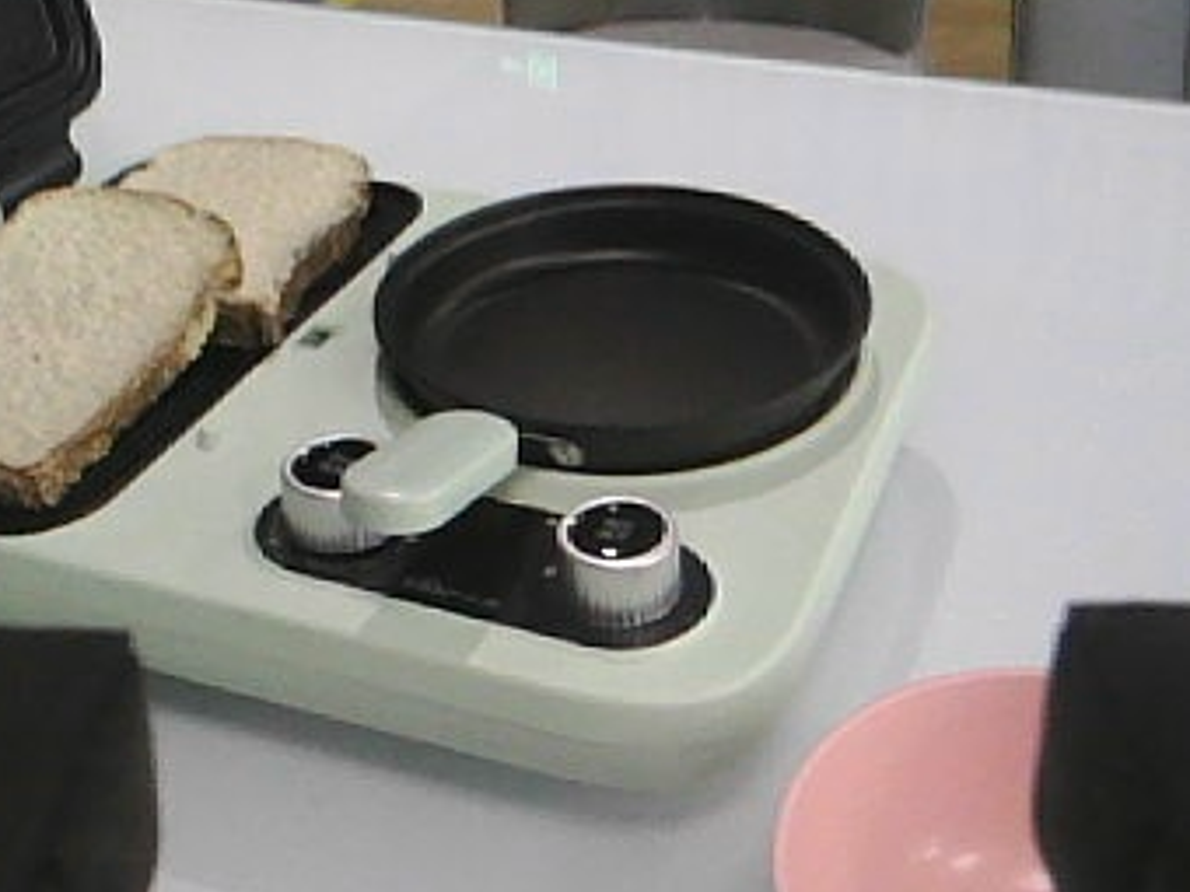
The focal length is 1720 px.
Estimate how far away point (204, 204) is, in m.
0.648
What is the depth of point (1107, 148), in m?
0.845
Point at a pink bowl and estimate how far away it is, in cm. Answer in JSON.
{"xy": [911, 886], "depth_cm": 41.2}
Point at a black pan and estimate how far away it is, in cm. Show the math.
Pixel: (649, 327)
Opposite edges: (376, 328), (866, 328)
Span in pixels = 866 - 376 = 490 px
Real span ≈ 15.6 cm
Depth = focal length × real span / span in pixels = 1720 × 15.6 / 490 = 54.8 cm
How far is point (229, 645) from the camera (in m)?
0.472
